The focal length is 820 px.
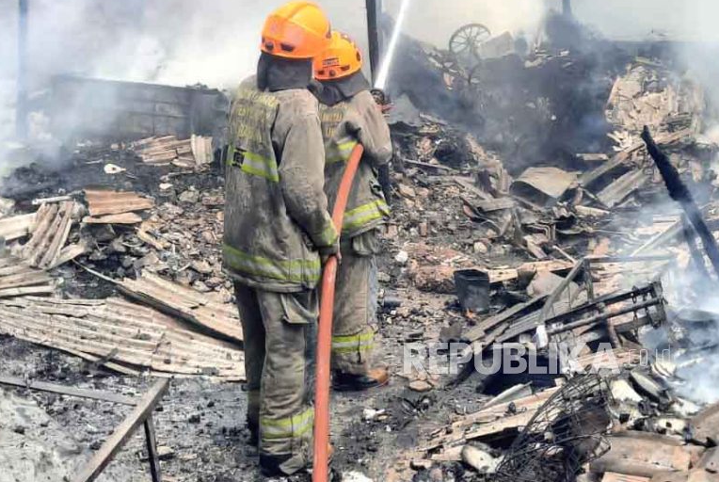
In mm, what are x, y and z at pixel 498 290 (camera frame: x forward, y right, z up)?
(8043, 1366, -486)

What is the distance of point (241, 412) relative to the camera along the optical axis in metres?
5.73

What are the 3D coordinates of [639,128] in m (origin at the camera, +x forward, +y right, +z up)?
(14.48, 4.96, 1.99)

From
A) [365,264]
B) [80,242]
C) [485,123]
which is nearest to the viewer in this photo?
[365,264]

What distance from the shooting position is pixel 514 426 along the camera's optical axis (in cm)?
481

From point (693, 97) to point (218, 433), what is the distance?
12870 mm

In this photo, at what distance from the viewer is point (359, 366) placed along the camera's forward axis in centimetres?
613

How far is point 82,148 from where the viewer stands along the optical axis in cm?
1128

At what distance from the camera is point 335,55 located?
5.81 metres

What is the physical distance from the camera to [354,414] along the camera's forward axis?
576 centimetres

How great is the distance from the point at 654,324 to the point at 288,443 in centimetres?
261

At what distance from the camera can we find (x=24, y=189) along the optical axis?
9307mm

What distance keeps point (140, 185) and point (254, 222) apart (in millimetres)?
5478

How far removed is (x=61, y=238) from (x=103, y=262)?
0.50m

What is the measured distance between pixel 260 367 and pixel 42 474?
57.2 inches

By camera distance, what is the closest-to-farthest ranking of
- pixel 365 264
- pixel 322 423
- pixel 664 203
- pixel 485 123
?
pixel 322 423 < pixel 365 264 < pixel 664 203 < pixel 485 123

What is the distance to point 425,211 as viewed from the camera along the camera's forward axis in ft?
34.8

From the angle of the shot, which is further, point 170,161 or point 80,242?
point 170,161

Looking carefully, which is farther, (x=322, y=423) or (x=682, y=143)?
(x=682, y=143)

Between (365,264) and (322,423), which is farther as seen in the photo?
(365,264)

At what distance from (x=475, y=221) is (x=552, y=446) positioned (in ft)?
20.9

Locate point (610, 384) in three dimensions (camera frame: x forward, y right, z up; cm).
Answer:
(504, 154, -88)

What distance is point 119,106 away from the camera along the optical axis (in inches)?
471
